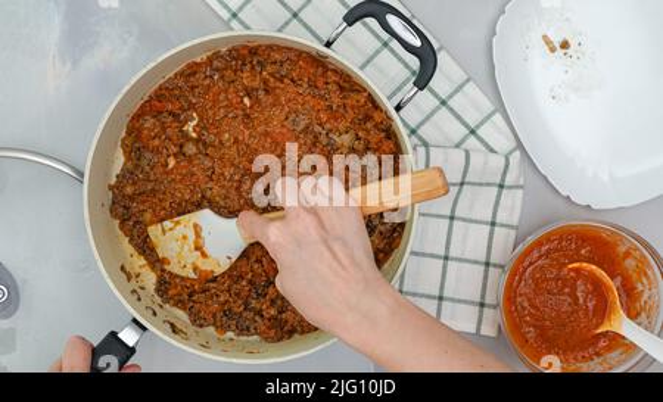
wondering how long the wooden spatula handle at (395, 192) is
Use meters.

The actual length of the wooden spatula handle at (395, 192) is close to 0.148 m.

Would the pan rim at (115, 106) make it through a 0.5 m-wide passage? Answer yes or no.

Yes

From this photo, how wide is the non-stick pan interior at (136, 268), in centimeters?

The real-world width of the non-stick pan interior at (136, 268) is close to 28.2 cm.

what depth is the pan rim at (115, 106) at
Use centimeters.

The distance between the lens and the pan rim at (115, 106) is 98.8 cm.

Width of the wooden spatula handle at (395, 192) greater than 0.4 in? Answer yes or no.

Yes

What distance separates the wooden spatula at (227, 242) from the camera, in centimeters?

The z-distance from the camera to the wooden spatula at (227, 242) is 98.6 cm.

